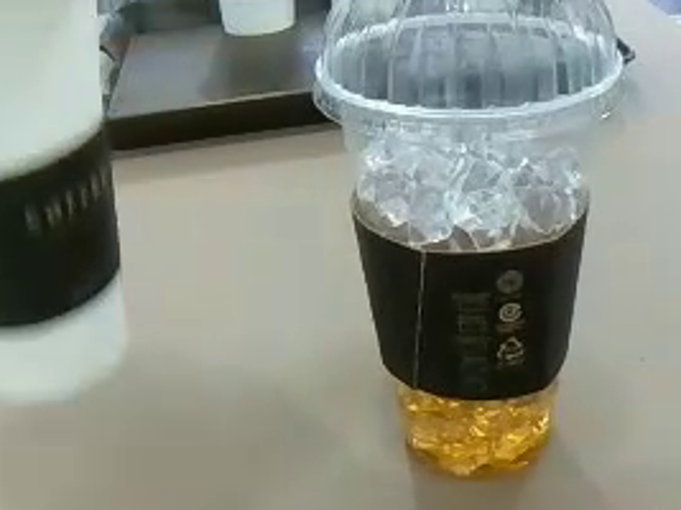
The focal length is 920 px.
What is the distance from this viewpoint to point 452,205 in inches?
10.01

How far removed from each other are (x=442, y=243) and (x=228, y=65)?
47.7 cm

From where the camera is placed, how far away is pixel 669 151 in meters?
0.532

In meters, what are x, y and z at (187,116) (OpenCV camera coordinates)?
(-0.098, -0.087, 0.580)

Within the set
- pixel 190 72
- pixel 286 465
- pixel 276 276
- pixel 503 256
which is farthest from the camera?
pixel 190 72

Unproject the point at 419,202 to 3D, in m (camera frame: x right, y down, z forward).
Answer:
(0.022, -0.015, 0.259)

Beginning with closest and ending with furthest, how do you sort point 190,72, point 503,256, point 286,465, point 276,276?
point 503,256 < point 286,465 < point 276,276 < point 190,72

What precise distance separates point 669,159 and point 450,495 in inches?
11.70

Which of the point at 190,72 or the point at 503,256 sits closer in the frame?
the point at 503,256

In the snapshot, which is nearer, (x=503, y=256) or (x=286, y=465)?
(x=503, y=256)

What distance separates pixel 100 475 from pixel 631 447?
0.656ft

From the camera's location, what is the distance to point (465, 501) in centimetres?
31.1

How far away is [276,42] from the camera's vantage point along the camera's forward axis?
29.07 inches

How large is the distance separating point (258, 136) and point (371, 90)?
0.361 m

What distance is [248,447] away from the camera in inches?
13.61

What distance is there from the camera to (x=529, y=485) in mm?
313

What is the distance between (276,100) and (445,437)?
1.072 feet

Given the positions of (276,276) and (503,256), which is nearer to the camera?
(503,256)

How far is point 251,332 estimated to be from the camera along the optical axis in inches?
16.19

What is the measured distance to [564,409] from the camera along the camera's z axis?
1.132 ft

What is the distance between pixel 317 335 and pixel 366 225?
0.134 metres

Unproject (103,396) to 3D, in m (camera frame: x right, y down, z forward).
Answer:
(-0.102, 0.059, 0.382)

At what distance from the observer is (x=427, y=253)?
0.263 m
